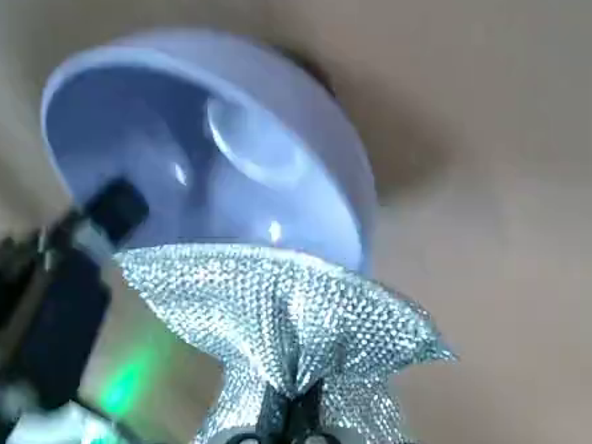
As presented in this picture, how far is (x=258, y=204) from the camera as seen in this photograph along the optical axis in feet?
0.803

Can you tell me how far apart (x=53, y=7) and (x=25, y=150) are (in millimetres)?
133

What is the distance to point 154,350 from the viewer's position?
515 mm

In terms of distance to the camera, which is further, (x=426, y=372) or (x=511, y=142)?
(x=426, y=372)

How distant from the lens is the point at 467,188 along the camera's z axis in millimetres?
212

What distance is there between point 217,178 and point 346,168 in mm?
97

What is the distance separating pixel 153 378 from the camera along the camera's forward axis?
1.926ft

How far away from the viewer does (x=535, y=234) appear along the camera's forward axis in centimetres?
21.4

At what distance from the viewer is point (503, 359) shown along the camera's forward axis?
0.943ft

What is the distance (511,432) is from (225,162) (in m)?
0.270

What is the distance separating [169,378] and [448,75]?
0.483m

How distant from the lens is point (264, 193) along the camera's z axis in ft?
0.799

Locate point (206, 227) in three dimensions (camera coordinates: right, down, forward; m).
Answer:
(-0.042, 0.003, 0.247)

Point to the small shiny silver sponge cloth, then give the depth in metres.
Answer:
(285, 309), 0.130 metres

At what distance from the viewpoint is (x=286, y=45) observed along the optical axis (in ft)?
0.655

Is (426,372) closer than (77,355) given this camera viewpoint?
No

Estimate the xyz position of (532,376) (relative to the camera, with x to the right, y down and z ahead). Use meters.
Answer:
(0.136, 0.089, 0.288)

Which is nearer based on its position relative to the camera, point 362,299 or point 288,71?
point 362,299
